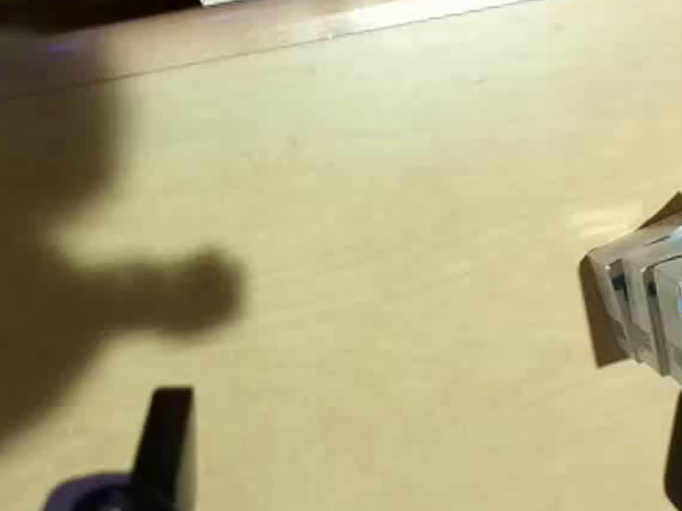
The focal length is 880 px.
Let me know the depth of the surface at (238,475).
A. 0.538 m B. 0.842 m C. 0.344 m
A. 0.538 m
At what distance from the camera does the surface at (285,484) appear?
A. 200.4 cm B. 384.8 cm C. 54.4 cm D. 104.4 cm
C. 54.4 cm
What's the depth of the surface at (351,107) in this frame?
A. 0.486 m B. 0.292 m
A. 0.486 m
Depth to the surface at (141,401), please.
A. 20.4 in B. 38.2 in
A. 20.4 in
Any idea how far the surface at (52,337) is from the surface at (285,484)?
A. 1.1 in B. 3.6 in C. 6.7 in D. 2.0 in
C. 6.7 in
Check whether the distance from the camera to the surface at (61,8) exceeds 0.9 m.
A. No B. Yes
B. Yes
